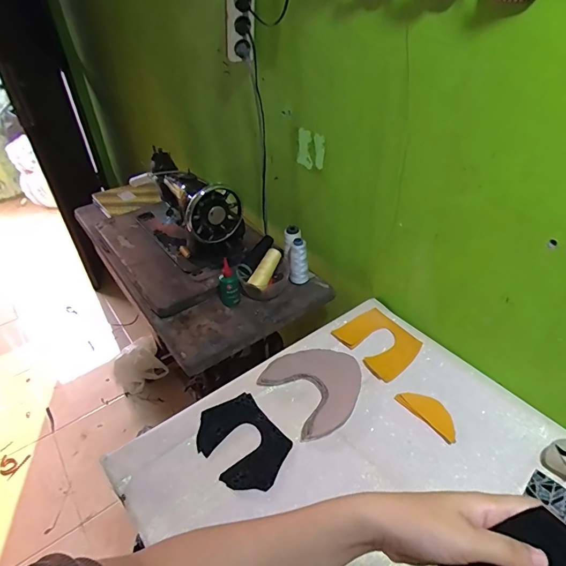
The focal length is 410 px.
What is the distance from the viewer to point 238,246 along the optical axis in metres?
1.036

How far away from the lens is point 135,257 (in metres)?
1.121

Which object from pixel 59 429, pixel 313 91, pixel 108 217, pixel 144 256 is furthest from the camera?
pixel 59 429

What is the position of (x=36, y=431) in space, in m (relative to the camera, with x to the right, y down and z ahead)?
(-0.966, 0.581, 1.600)

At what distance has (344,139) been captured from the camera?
80.1 centimetres

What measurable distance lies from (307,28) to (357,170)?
27.1 cm

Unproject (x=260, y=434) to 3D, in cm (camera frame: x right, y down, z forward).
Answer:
(-3.8, 25.3, 67.8)

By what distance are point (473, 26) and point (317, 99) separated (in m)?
0.339

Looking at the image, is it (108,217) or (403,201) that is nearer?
(403,201)

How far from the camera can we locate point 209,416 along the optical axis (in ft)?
2.274

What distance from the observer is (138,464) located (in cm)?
64.6

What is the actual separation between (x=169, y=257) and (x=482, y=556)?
3.043 ft

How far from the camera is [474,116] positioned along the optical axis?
57.2cm

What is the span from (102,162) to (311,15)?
1947 millimetres

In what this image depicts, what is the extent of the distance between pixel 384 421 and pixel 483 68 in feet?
1.776

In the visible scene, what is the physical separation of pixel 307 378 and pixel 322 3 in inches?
25.91

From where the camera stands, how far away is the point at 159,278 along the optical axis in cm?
99.5

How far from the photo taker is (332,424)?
26.81 inches

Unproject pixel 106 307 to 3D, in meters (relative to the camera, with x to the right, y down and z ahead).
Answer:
(-0.924, 0.128, 2.133)

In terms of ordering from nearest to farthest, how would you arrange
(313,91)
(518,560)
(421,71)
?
(518,560), (421,71), (313,91)

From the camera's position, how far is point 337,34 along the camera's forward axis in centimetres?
71.2

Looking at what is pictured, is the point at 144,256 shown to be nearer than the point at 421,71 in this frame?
No

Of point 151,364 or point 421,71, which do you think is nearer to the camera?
point 421,71
